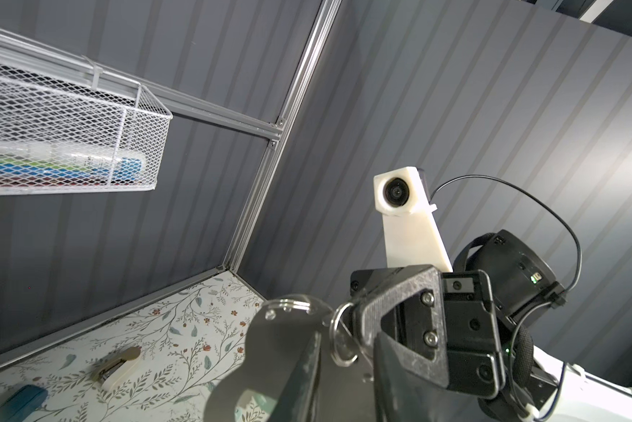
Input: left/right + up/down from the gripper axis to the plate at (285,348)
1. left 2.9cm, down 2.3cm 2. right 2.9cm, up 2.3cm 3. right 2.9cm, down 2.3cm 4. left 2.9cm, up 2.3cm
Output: 1
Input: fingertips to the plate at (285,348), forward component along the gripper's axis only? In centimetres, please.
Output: 1.7cm.
